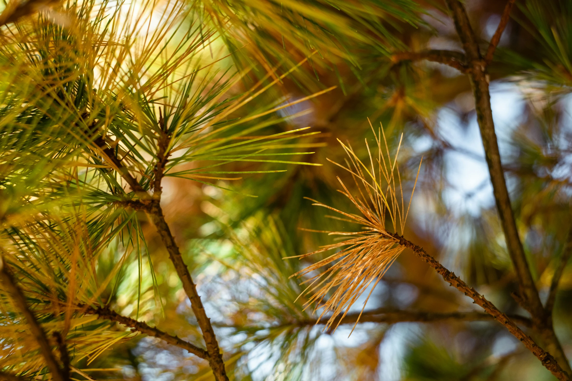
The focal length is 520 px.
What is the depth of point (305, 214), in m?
0.719
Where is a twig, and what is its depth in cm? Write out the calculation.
Location: (402, 317)
Edge pixels: (219, 326), (528, 319)
Span in pixels = √((528 - 219)² + (326 - 319)²) = 309 px
True span ≈ 31.0 cm
Distance = focal length · true span / span in pixels = 520 · 31.0 / 309 = 52.2 cm
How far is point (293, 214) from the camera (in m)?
0.692
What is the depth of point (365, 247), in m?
0.387
